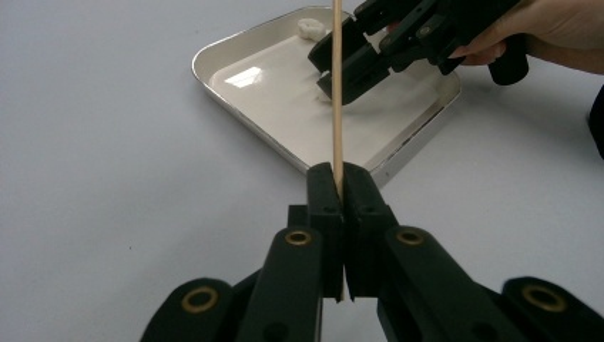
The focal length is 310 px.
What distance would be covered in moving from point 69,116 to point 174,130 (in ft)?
0.23

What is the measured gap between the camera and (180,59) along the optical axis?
0.786 ft

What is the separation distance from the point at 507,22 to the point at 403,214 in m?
0.12

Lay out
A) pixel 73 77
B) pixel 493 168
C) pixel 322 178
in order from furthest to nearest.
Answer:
pixel 73 77 > pixel 493 168 > pixel 322 178

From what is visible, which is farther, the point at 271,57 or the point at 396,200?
the point at 271,57

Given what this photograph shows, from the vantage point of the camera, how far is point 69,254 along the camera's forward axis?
0.467ft

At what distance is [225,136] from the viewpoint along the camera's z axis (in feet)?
0.64

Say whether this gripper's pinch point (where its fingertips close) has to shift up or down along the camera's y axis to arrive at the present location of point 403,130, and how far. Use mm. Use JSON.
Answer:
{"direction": "up", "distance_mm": 35}

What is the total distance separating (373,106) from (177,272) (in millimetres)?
164

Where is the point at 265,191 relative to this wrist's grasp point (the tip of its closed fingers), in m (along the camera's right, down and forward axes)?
(-0.030, 0.004, 0.058)

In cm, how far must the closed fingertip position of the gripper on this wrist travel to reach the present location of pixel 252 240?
5.9

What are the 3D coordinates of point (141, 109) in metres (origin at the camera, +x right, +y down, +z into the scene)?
(-0.106, -0.041, 0.203)

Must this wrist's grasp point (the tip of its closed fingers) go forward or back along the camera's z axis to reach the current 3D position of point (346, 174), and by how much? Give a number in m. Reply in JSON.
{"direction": "back", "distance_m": 0.020}

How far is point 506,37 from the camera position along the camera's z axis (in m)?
0.20

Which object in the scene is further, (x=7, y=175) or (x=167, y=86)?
(x=167, y=86)

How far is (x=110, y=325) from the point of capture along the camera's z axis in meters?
0.13

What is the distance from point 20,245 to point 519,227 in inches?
9.97

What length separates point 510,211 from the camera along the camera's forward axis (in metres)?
0.18

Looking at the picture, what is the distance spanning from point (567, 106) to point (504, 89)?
0.157 ft

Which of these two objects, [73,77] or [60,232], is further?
[73,77]

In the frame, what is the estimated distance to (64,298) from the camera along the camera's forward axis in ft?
0.43

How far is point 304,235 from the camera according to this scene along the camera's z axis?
71 millimetres

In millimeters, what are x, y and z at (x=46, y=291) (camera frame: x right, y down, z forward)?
(-110, 52, 132)

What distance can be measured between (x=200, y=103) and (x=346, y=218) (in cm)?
16.1

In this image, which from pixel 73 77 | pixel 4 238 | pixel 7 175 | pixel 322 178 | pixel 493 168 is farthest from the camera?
pixel 73 77

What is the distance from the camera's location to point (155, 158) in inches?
7.07

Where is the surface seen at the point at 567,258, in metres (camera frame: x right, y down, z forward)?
(0.139, 0.046, 0.161)
